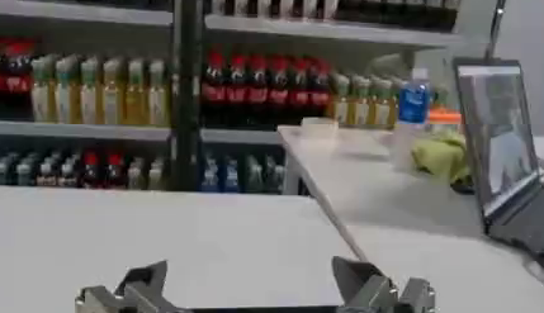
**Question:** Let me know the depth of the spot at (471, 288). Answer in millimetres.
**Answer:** 467 millimetres, roughly.

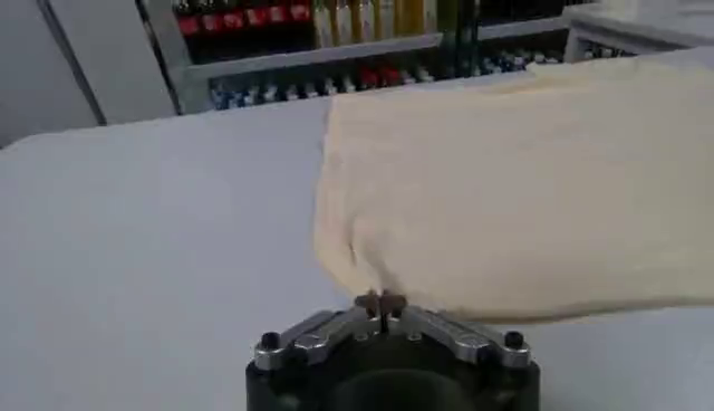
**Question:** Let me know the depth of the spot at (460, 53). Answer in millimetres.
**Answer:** 1228 millimetres, roughly.

